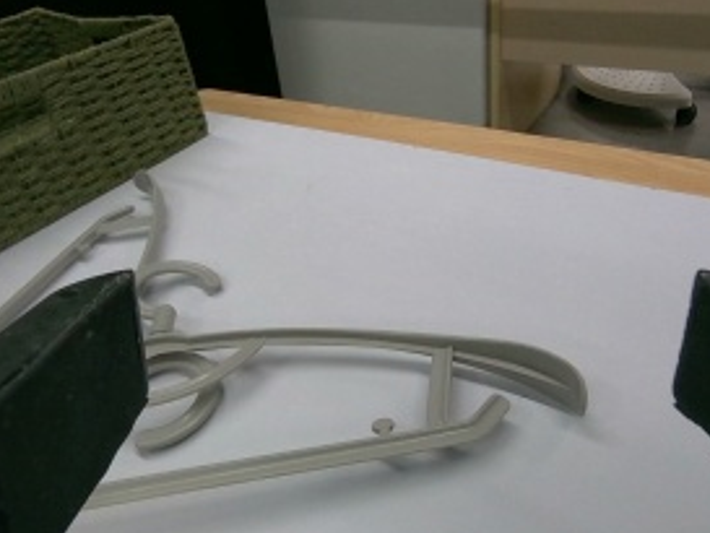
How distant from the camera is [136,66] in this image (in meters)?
0.507

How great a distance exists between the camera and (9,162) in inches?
17.37

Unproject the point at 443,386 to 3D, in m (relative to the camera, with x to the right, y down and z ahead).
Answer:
(0.043, 0.057, 0.273)

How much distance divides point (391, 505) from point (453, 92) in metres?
1.479

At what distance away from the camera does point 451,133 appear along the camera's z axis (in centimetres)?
54.9

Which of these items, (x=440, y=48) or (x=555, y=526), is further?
(x=440, y=48)

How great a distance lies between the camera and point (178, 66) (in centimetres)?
53.9

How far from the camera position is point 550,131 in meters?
1.797

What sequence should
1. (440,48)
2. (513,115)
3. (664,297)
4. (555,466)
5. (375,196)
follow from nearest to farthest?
(555,466)
(664,297)
(375,196)
(440,48)
(513,115)

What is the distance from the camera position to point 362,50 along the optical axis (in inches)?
63.85

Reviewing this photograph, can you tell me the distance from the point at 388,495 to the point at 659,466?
4.51 inches

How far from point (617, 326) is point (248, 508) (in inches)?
8.23

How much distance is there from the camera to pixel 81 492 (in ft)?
0.238

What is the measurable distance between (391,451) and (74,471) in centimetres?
19.0

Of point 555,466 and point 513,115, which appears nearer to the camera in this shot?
point 555,466

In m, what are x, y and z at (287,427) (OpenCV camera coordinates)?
(-0.033, 0.079, 0.280)

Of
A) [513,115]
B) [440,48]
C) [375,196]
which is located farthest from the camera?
[513,115]

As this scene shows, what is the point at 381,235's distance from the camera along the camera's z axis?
1.317 ft

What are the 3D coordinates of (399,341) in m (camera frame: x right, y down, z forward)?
(0.023, 0.039, 0.297)

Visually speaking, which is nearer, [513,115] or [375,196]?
[375,196]

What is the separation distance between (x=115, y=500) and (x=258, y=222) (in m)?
0.233

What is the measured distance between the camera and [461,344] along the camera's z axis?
28.3 cm

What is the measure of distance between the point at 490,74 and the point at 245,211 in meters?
1.244
